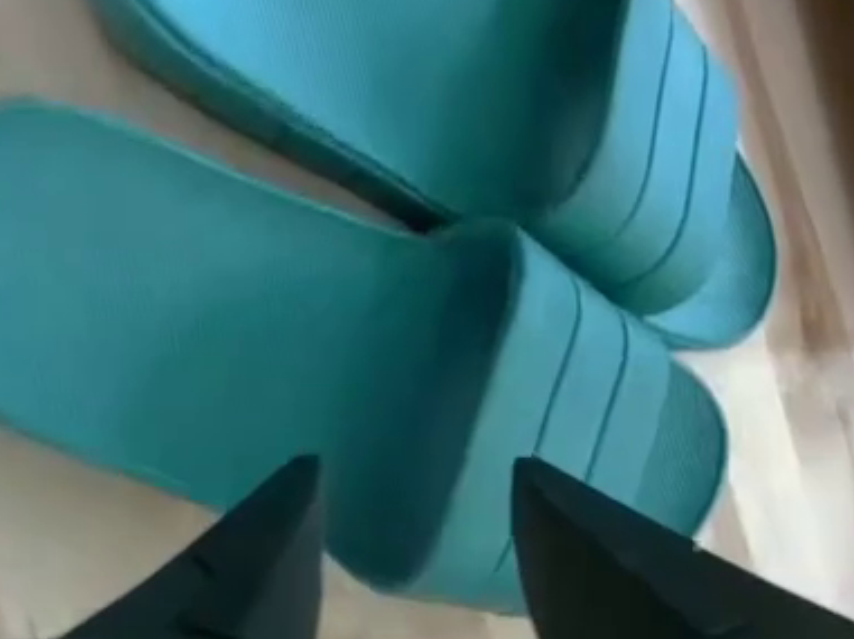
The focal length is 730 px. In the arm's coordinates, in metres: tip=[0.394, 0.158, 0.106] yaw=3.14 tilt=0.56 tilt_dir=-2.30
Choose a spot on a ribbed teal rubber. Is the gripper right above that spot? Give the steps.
Ribbed teal rubber: pixel (187, 323)
Spot straight below the gripper: (278, 444)
Error right in the picture ≈ -0.023 m
Error up in the picture ≈ 0.030 m
Picture right, in the arm's axes = (cos(yaw), sin(yaw)) = (cos(3.14), sin(3.14)) = (-1.000, 0.002)
Picture up, in the arm's axes = (-sin(yaw), cos(yaw)) = (-0.002, -1.000)
Move = error right × picture right + error up × picture up = -0.023 × (-1.000, 0.002) + 0.030 × (-0.002, -1.000) = (0.023, -0.030) m
Target = tip + move = (0.394, 0.158) + (0.023, -0.030) = (0.417, 0.128) m
Distance to move = √(0.023² + (-0.030)²) = 0.038 m
Lined up (within 0.02 m)? 0.038 ≥ 0.02, so no
